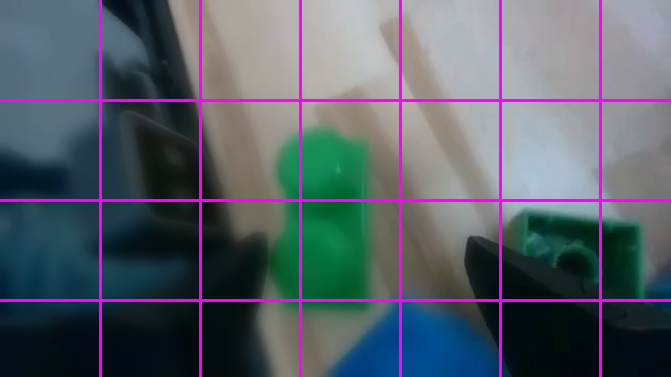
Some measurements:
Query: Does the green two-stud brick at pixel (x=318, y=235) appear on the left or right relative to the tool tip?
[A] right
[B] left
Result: [B] left
